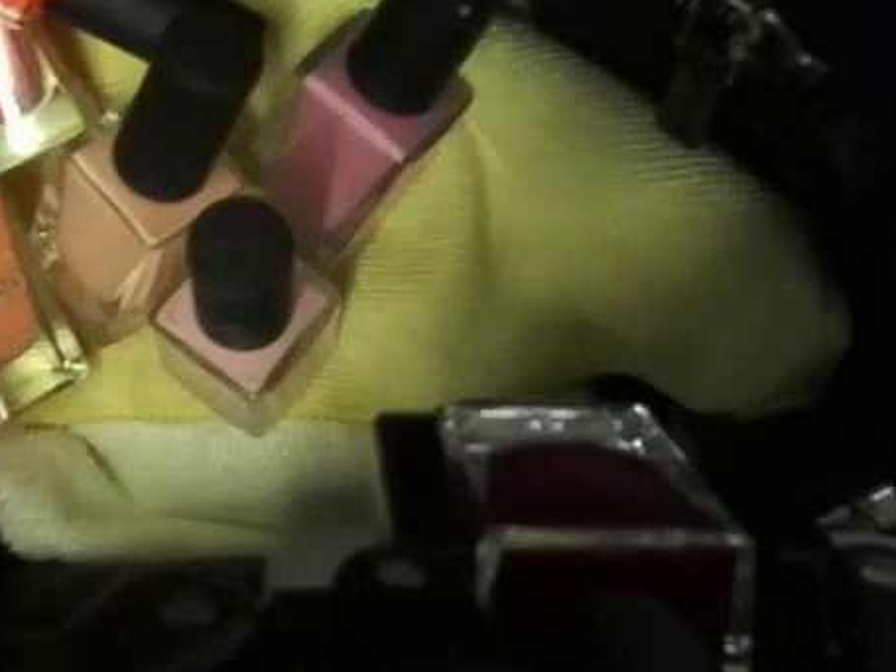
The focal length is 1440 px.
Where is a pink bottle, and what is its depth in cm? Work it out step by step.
Position in the image: (375, 107)
Endpoints: (335, 33), (447, 128)
Apparent size = √((447 − 335)² + (128 − 33)²) = 147 px
True size ≈ 2.6 cm
Distance from the camera = focal length × true size / apparent size = 1440 × 2.6 / 147 = 25.5 cm
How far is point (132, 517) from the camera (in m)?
0.30
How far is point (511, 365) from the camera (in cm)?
29.9
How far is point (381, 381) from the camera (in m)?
0.29
